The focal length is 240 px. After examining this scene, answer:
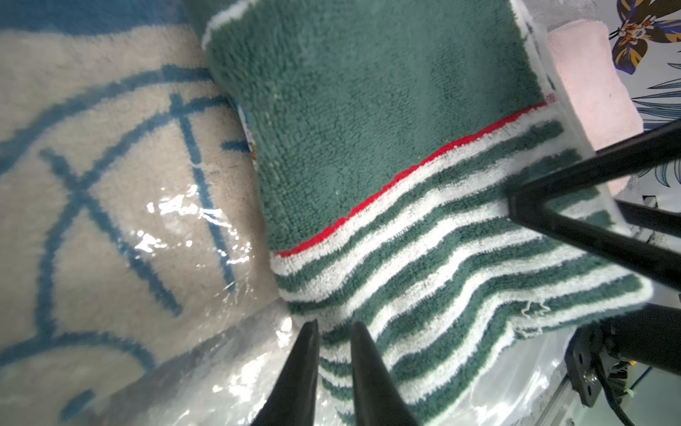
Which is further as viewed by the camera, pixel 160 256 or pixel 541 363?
pixel 541 363

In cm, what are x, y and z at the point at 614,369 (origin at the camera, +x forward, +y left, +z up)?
(27.1, -31.6, -17.7)

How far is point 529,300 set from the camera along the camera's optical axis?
0.455 ft

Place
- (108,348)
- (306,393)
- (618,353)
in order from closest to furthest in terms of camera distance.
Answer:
(306,393), (108,348), (618,353)

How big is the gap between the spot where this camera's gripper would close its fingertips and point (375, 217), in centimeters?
5.1

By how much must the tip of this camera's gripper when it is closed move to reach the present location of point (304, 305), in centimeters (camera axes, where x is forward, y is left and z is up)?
(1.2, 1.5, 0.8)

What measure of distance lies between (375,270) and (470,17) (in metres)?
0.123

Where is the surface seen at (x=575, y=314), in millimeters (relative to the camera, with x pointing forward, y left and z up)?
(133, -134, -58)

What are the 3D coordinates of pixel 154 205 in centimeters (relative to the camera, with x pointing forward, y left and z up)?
(9.0, 6.9, 0.0)

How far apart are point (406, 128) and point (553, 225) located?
0.274 feet

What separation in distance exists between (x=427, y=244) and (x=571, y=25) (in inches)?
14.98

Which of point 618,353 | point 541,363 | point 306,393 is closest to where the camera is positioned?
point 306,393

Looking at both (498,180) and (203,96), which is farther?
(498,180)

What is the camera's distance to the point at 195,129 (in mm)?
95

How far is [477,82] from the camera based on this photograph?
0.387 ft

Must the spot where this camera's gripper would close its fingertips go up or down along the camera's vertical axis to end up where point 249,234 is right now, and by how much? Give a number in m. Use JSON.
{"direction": "up", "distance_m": 0.037}

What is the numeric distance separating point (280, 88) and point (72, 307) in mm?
102

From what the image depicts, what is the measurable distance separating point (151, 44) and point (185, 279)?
0.279ft

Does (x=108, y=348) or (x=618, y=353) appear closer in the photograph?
(x=108, y=348)

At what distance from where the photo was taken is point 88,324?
8.7 centimetres

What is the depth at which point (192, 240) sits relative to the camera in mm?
100

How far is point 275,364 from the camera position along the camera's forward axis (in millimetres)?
126

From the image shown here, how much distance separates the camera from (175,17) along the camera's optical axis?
0.282 feet

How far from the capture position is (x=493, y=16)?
11.5cm

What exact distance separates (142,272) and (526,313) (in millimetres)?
198

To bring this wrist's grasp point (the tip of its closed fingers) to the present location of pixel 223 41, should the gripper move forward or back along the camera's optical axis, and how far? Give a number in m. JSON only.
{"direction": "back", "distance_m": 0.020}

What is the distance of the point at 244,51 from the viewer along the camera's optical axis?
0.247ft
